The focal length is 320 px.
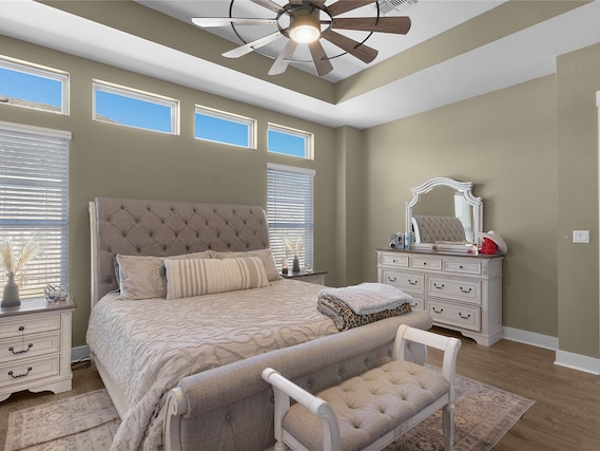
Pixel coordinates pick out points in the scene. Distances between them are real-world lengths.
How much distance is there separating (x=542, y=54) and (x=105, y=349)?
14.6 feet

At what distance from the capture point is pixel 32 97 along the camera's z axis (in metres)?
3.00

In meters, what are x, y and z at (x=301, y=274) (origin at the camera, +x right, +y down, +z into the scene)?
(0.02, 0.62, 4.10)

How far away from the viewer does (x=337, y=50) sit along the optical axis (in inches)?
141

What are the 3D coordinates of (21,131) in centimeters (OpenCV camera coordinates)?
(-239, -81, 288)

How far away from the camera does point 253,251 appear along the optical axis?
3553 mm

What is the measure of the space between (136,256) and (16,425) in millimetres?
1369

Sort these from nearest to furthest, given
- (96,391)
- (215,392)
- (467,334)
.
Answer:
(215,392), (96,391), (467,334)

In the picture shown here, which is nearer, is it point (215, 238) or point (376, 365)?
point (376, 365)

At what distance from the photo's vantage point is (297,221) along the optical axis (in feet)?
15.8

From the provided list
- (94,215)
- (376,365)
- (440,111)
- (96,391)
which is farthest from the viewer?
(440,111)

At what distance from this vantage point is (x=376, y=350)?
203cm

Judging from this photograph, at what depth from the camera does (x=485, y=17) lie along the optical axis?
2.83 m

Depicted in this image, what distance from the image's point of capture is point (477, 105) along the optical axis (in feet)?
13.0

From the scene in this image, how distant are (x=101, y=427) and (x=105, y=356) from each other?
42 centimetres

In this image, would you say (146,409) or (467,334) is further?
(467,334)

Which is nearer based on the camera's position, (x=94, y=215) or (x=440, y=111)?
(x=94, y=215)

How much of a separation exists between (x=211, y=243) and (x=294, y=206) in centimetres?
156

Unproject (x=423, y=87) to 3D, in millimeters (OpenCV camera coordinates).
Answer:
(1441, -1610, 3717)

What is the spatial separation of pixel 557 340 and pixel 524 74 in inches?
112

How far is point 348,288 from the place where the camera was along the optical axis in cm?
227

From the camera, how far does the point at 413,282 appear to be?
4.10m

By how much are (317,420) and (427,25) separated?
343 centimetres
